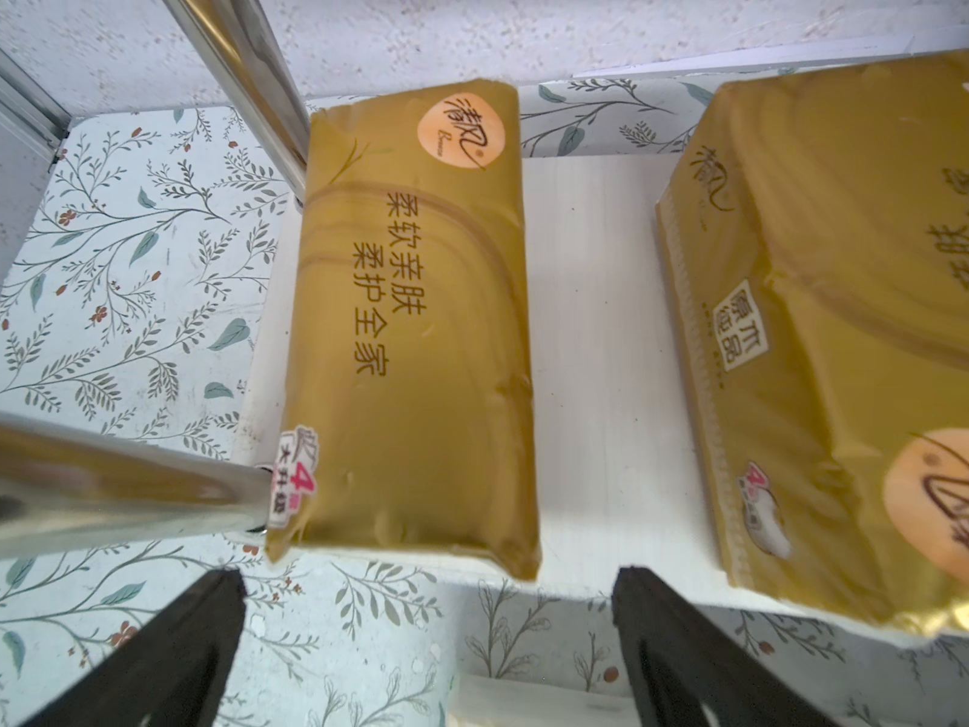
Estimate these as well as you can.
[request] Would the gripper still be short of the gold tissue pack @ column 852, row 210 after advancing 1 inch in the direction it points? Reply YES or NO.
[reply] YES
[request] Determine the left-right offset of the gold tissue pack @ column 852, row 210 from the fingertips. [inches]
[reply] right by 4.5
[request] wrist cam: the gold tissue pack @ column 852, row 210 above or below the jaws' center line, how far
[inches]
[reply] up by 2.8
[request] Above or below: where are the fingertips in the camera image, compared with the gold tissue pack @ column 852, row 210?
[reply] below
